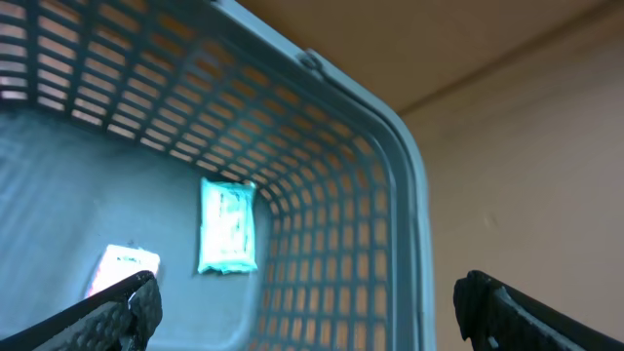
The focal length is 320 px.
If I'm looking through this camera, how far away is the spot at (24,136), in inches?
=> about 12.9 in
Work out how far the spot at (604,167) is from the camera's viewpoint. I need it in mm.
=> about 411 mm
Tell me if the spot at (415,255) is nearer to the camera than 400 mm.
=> yep
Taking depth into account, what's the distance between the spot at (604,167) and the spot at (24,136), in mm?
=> about 691 mm
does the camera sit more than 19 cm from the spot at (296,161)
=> yep
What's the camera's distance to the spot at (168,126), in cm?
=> about 35.5 cm
